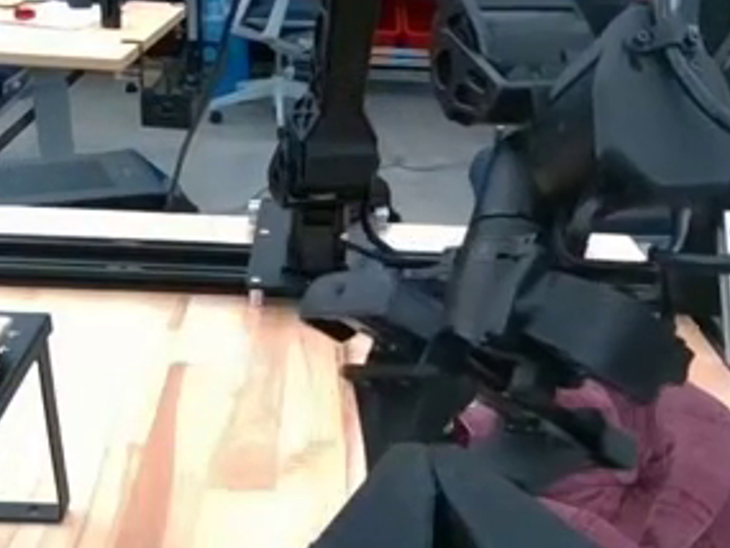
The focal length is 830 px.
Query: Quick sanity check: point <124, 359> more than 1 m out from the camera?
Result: No.
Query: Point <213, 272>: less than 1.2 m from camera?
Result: Yes.
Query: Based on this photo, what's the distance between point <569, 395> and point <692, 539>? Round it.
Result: Around 0.14 m.
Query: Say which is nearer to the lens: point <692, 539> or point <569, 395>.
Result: Point <569, 395>.
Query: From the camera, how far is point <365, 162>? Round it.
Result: Around 0.72 m.
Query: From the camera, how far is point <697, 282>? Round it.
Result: Around 0.80 m.
